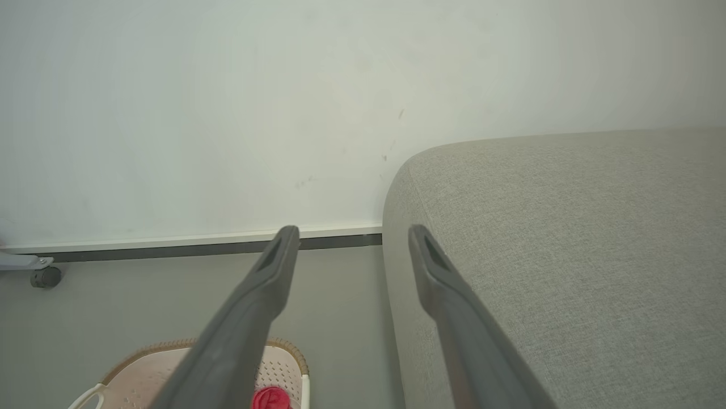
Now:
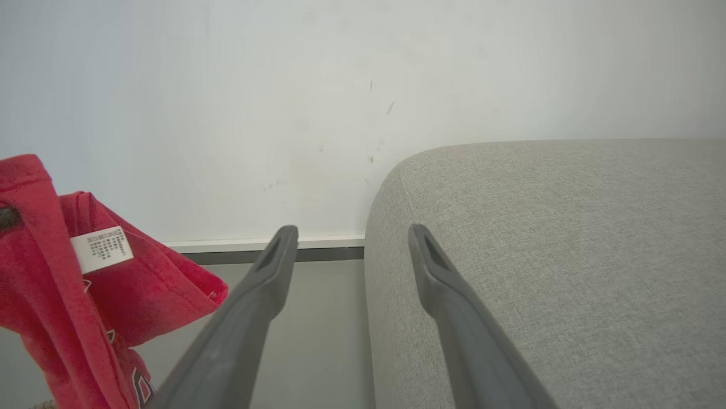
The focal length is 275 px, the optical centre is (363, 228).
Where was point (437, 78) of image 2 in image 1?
[436, 89]
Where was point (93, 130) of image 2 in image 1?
[158, 144]
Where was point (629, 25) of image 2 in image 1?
[596, 35]
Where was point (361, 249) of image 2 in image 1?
[379, 236]
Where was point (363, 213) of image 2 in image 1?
[378, 205]
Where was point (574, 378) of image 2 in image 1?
[513, 278]
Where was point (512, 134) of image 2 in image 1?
[502, 132]
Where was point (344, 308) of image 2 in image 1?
[365, 285]
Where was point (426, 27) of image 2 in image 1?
[425, 50]
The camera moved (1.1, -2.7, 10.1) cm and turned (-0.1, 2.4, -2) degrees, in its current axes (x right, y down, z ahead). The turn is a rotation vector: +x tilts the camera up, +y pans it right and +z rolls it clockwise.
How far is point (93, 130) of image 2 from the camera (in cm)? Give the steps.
In image 1: (158, 144)
Lens distortion: too large to triangulate
Depth by eye ≈ 44.4 cm
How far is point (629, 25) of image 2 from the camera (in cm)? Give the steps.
In image 1: (596, 35)
Lens distortion: too large to triangulate
Depth by eye ≈ 38.0 cm
